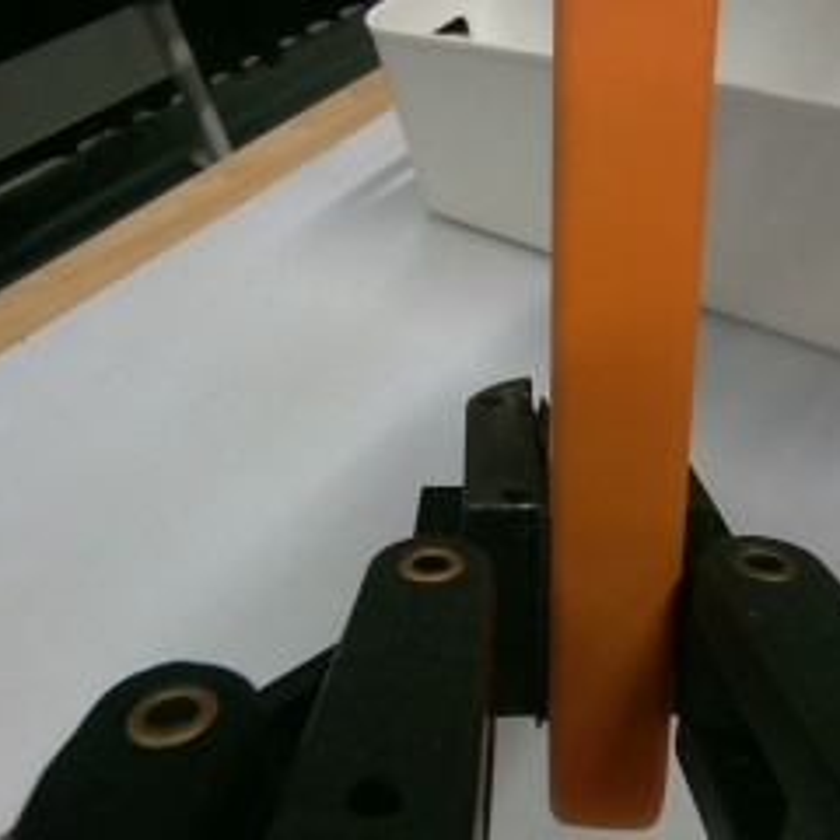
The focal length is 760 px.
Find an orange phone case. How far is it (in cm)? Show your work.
Location: (635, 43)
Edge pixels: (555, 411), (688, 415)
Span in the image = sqrt((688 - 555)**2 + (415 - 411)**2) = 133 px
Physical span ~ 1.3 cm
Depth = focal length * physical span / span in the image = 760 * 1.3 / 133 = 7.4 cm
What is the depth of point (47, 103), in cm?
147.5
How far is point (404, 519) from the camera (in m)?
0.26
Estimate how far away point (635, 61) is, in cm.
6.9
